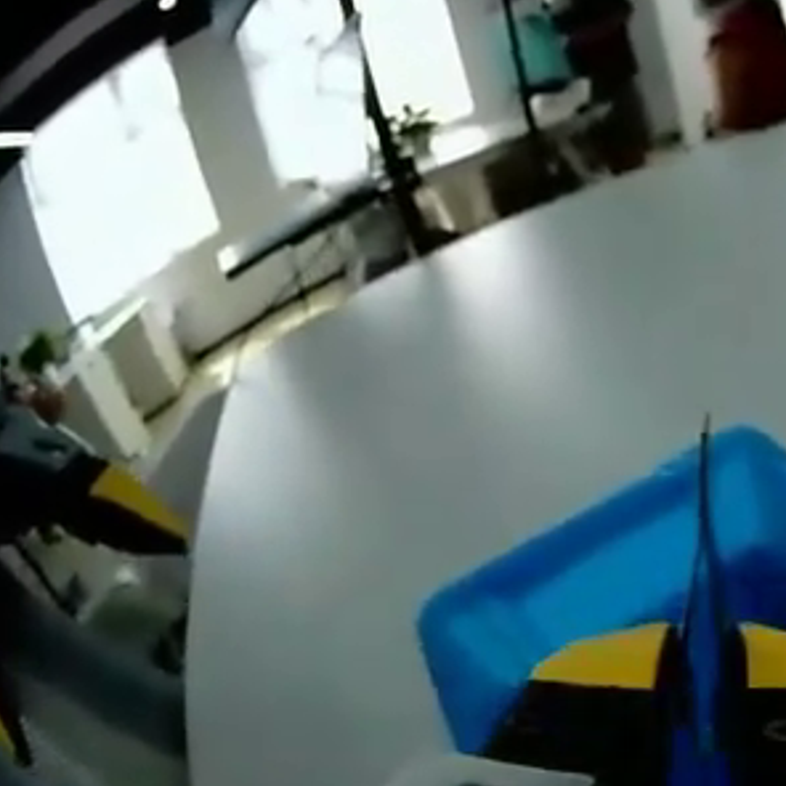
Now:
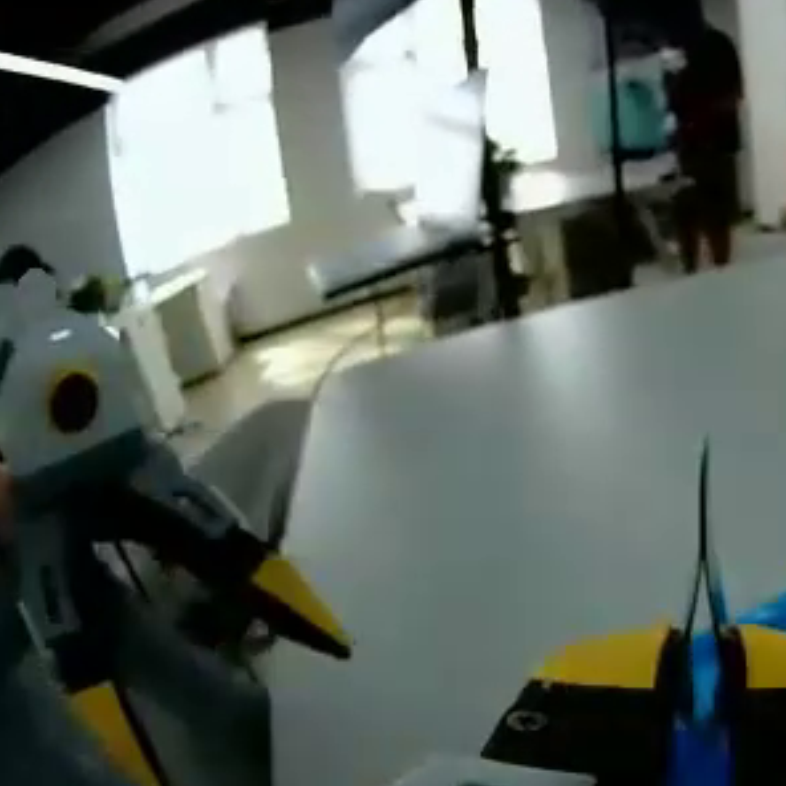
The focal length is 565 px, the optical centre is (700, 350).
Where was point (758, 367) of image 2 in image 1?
[664, 253]
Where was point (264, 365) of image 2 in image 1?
[218, 376]
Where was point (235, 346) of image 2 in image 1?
[188, 366]
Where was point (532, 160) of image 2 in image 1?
[448, 119]
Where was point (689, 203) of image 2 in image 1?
[608, 129]
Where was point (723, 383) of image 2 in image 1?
[627, 274]
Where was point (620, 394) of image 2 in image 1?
[517, 304]
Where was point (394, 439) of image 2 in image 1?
[297, 398]
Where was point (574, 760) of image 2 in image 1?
on the gripper
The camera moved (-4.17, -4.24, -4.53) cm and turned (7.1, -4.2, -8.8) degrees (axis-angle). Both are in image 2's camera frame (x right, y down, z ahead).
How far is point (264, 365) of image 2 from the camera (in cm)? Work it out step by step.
In image 1: (218, 376)
Lens distortion: too large to triangulate
Depth by eye ~ 294.6 cm
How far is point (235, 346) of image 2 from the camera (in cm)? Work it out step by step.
In image 1: (188, 366)
Lens distortion: too large to triangulate
Depth by eye ~ 333.9 cm
